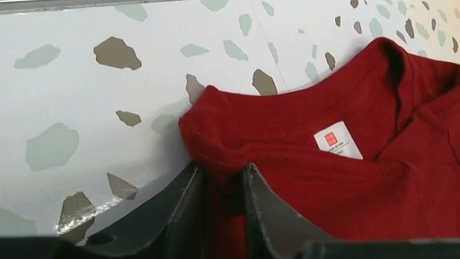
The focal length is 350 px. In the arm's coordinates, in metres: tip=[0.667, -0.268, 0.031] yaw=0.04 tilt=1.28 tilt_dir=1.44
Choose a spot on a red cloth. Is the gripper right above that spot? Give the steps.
Red cloth: pixel (422, 183)
Going straight down, the gripper lands at: (215, 171)
Offset right in the image ≈ 0.143 m
Offset up in the image ≈ 0.007 m (measured in the arm's xy plane; from this camera angle, the point appears below the landing spot)
Image right, in the arm's axes = (cos(yaw), sin(yaw)) = (cos(0.04), sin(0.04)) = (0.999, 0.040)
Image up, in the arm's axes = (-sin(yaw), cos(yaw)) = (-0.040, 0.999)
Move = offset right × image right + offset up × image up = 0.143 × (0.999, 0.040) + 0.007 × (-0.040, 0.999) = (0.143, 0.013) m
New position = tip + move = (0.667, -0.268) + (0.143, 0.013) = (0.810, -0.255) m
Length of the move = √(0.143² + 0.013²) = 0.144 m
Lined up (within 0.02 m)? 0.144 ≥ 0.02, so no
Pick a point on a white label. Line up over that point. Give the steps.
White label: pixel (335, 139)
Going straight down, the gripper lands at: (215, 171)
Offset right in the image ≈ 0.074 m
Offset up in the image ≈ 0.027 m
Image right, in the arm's axes = (cos(yaw), sin(yaw)) = (cos(0.04), sin(0.04)) = (0.999, 0.040)
Image up, in the arm's axes = (-sin(yaw), cos(yaw)) = (-0.040, 0.999)
Move = offset right × image right + offset up × image up = 0.074 × (0.999, 0.040) + 0.027 × (-0.040, 0.999) = (0.073, 0.030) m
New position = tip + move = (0.667, -0.268) + (0.073, 0.030) = (0.740, -0.238) m
Length of the move = √(0.073² + 0.030²) = 0.079 m
Lined up before moving (within 0.02 m)? 0.079 ≥ 0.02, so no
